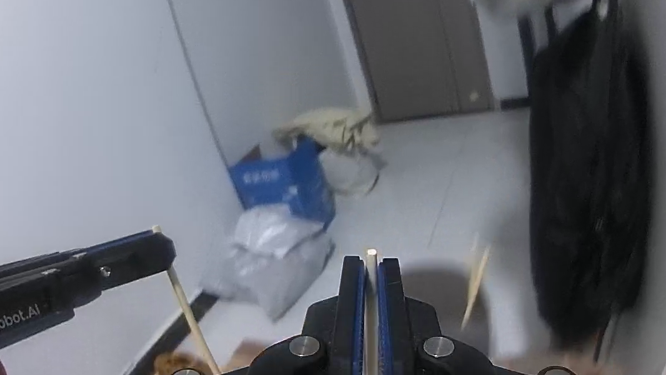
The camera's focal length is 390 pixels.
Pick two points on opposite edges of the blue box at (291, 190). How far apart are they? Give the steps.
Real span ≈ 30.9 cm
Edges: (247, 209), (324, 177)
Apparent span = √((324 - 247)² + (209 - 177)²) = 83 px
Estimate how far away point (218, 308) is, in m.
1.122
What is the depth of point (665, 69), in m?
0.289
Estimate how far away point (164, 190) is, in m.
1.052
